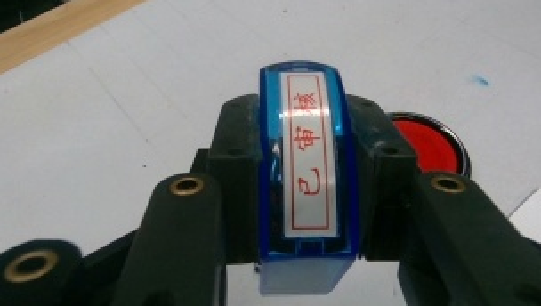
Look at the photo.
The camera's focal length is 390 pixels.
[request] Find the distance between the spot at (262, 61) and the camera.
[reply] About 29.3 cm.
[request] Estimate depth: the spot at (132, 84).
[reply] I'd estimate 29.4 cm.
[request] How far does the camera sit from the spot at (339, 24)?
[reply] Looks like 30.8 cm.
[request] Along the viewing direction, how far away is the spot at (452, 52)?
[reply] 27.5 cm.
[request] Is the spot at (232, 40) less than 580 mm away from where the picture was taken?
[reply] Yep
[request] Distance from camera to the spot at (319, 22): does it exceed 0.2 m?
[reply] Yep
